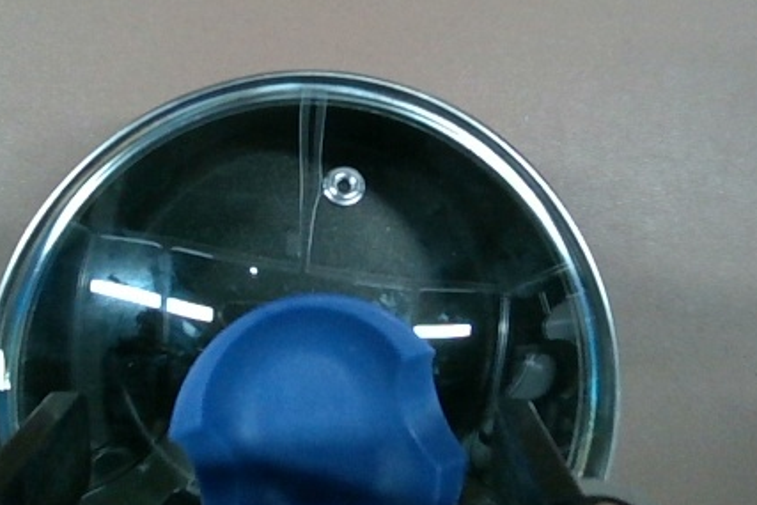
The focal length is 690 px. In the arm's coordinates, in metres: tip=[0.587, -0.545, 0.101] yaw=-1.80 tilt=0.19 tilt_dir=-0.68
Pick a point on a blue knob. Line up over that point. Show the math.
Blue knob: at (316, 427)
Spot straight below the gripper: (292, 437)
Offset right in the picture ≈ 0.005 m
Offset up in the picture ≈ 0.011 m
Picture right, in the arm's axes = (cos(yaw), sin(yaw)) = (cos(-1.80), sin(-1.80)) = (-0.227, -0.974)
Picture up, in the arm's axes = (-sin(yaw), cos(yaw)) = (0.974, -0.227)
Move = offset right × picture right + offset up × picture up = 0.005 × (-0.227, -0.974) + 0.011 × (0.974, -0.227) = (0.010, -0.007) m
Target = tip + move = (0.587, -0.545) + (0.010, -0.007) = (0.597, -0.552) m
Distance to move = √(0.010² + (-0.007)²) = 0.012 m
Lined up before the move (within 0.02 m)? 0.012 < 0.02, so yes
